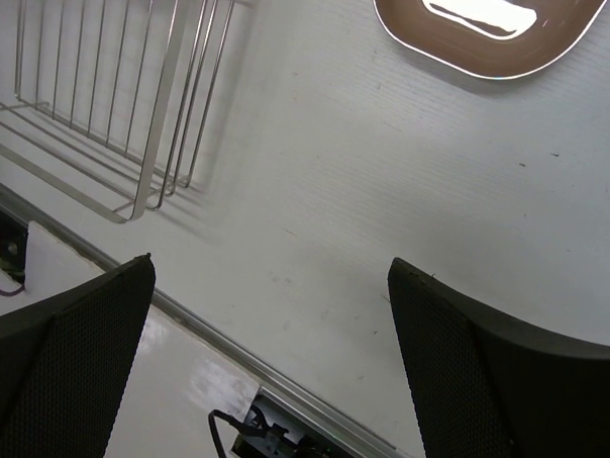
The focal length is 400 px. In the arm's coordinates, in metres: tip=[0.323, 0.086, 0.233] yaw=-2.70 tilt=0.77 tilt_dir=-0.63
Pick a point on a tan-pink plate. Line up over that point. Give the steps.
Tan-pink plate: at (494, 25)
Going straight down, the gripper lands at: (388, 188)
Offset right in the image ≈ 0.070 m
Offset up in the image ≈ 0.123 m
Image right, in the arm's axes = (cos(yaw), sin(yaw)) = (cos(-2.70), sin(-2.70)) = (-0.904, -0.427)
Image up, in the arm's axes = (-sin(yaw), cos(yaw)) = (0.427, -0.904)
Move = offset right × image right + offset up × image up = 0.070 × (-0.904, -0.427) + 0.123 × (0.427, -0.904) = (-0.011, -0.141) m
Goal = tip + move = (0.323, 0.086) + (-0.011, -0.141) = (0.312, -0.055) m
Length of the move = √((-0.011)² + (-0.141)²) = 0.141 m
Lined up before moving (within 0.02 m)? 0.141 ≥ 0.02, so no
